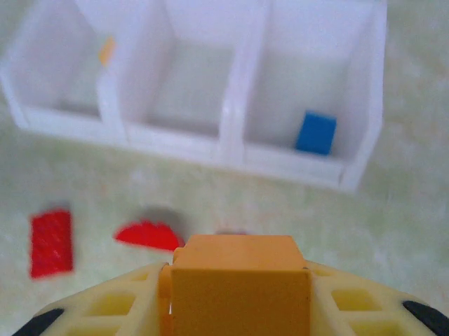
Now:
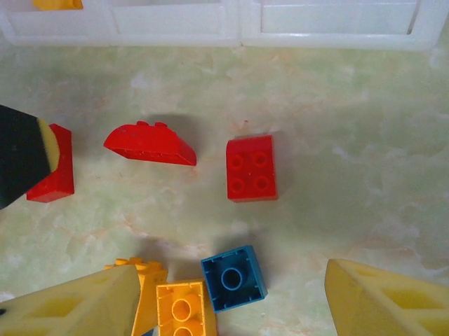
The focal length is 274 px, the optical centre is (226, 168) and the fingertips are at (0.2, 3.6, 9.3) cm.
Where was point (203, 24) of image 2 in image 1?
[200, 148]
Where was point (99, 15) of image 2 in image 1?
[115, 127]
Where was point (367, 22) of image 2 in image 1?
[314, 171]
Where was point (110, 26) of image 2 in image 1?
[121, 134]
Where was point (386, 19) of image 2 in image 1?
[325, 172]
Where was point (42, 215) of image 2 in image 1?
[38, 290]
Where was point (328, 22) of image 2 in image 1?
[289, 166]
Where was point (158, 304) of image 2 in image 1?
out of view
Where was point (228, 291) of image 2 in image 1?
out of view
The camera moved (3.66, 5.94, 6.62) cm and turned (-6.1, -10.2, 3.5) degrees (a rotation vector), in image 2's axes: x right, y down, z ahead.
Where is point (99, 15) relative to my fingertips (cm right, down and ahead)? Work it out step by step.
Match in image 1: (115, 127)
Lens distortion: small
With the camera's turn undone = (115, 127) rotated by (6.1, 10.2, -3.5) degrees = (164, 105)
Parallax in y = 105 - 15 = 90 px
Pixels from centre = 105 - 168 = -63 px
Depth = (focal length × move down - pixels from centre × move ahead) / parallax = (274 × 5.94 - (-63) × 6.62) / 90 = (1627.56 - (-417.06)) / 90 = 2044.62 / 90 = 22.7 cm
Right of the camera ≈ -10.7 cm
Down from the camera ≈ -12.9 cm
From the fingertips = (right, down, depth) - fingertips = (-10.7, -12.9, 22.7) - (0.2, 3.6, 9.3) = (-10.9, -16.5, 13.4) cm
Between the fingers? no
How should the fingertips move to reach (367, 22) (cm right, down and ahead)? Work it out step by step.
Match in image 1: (314, 171)
Lens distortion: small
With the camera's turn undone = (314, 171) rotated by (6.1, 10.2, -3.5) degrees = (372, 133)
Parallax in y = 133 - 22 = 111 px
Pixels from centre = 133 - 168 = -35 px
Depth = (focal length × move down - pixels from centre × move ahead) / parallax = (274 × 5.94 - (-35) × 6.62) / 111 = (1627.56 - (-231.7)) / 111 = 1859.26 / 111 = 16.8 cm
Right of the camera ≈ 8.8 cm
Down from the camera ≈ -9.1 cm
From the fingertips = (right, down, depth) - fingertips = (8.8, -9.1, 16.8) - (0.2, 3.6, 9.3) = (8.6, -12.7, 7.5) cm
Between the fingers? no
